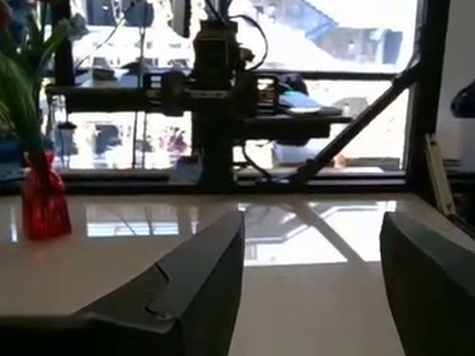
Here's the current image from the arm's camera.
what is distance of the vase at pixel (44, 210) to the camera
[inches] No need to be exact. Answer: ~23 inches
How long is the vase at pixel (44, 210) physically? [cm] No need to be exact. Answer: ~11 centimetres
